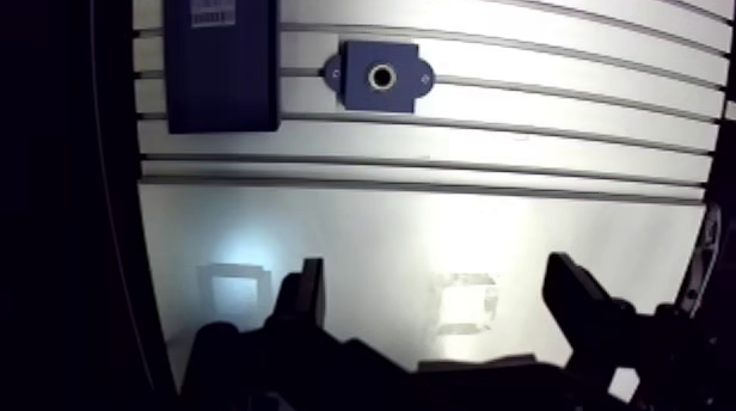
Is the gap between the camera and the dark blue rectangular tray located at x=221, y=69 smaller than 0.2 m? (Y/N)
N

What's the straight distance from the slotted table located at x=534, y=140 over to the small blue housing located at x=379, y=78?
0.204 m

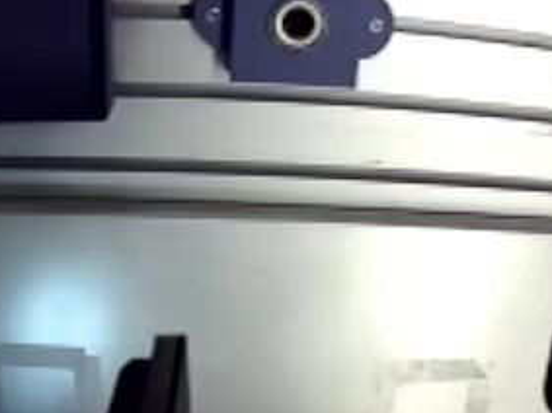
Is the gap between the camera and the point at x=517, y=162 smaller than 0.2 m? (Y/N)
N

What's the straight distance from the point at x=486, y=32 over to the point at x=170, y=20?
0.199 m

